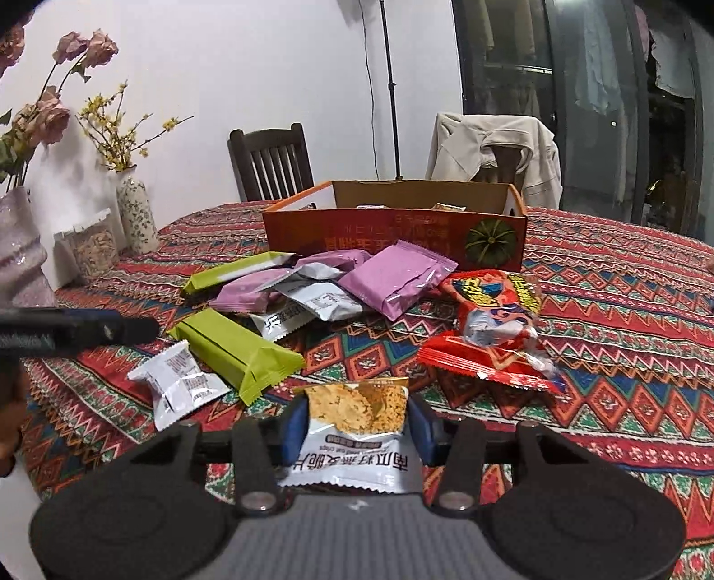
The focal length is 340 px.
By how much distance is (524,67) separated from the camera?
155.7 cm

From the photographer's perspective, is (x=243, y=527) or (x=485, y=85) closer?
(x=243, y=527)

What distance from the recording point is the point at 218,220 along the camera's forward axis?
2.443ft

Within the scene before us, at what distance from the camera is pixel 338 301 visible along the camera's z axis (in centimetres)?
27.4

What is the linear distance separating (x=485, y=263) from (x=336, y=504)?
33.8 centimetres

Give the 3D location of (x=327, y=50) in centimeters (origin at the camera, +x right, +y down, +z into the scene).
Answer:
(-14.1, -117.3, 132.5)

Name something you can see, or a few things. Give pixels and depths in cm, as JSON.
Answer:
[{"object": "jar", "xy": [92, 248], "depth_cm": 49.7}, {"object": "white crisp packet", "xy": [356, 437], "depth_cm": 11.2}, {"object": "orange cardboard box", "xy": [395, 236], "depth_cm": 37.2}, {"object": "red bag", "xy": [494, 331], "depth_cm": 20.1}, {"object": "jacket", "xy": [494, 150], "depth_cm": 114.8}]

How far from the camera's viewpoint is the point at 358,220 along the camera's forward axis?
37.7 cm

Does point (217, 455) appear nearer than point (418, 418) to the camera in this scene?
Yes

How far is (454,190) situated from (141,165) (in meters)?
0.73

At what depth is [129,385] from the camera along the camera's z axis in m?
0.23

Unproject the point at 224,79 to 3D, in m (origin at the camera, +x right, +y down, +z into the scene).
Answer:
(-0.419, -0.686, 0.860)

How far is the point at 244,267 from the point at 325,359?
0.18 metres

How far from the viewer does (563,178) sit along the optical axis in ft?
5.69

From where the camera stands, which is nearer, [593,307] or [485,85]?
[593,307]

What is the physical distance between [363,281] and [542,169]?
1.14 m

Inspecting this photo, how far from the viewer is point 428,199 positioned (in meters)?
0.55

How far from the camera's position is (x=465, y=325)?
0.719ft
